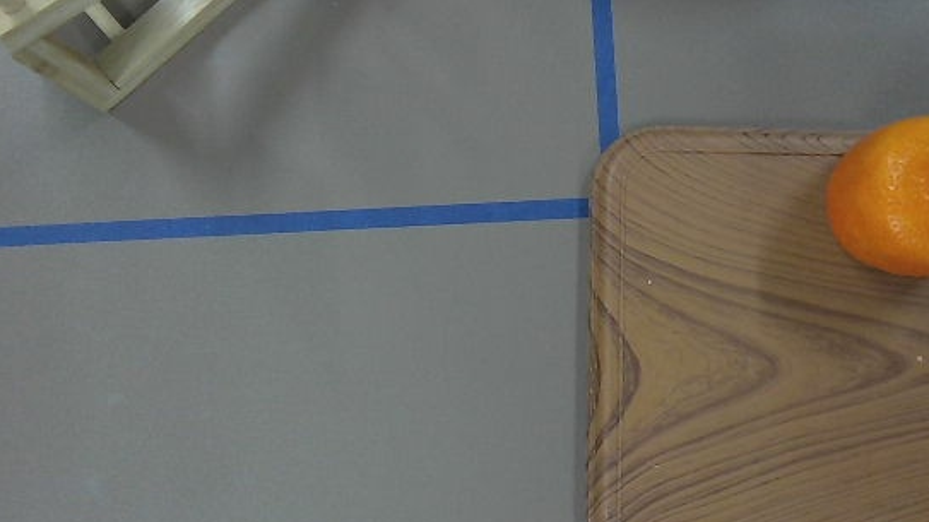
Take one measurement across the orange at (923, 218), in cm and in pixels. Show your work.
Actual size ≈ 6.9 cm
Edges: (923, 117), (923, 276)
Size in pixels = 276 - 117 = 159 px
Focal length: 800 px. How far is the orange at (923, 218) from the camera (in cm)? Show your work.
Distance = focal length * actual size / size in pixels = 800 * 6.9 / 159 = 34.7 cm
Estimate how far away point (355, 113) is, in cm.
40.5
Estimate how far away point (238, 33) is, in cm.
41.0
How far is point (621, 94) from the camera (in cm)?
40.0
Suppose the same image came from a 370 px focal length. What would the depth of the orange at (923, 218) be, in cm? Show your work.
Distance = focal length * actual size / size in pixels = 370 * 6.9 / 159 = 16.1 cm
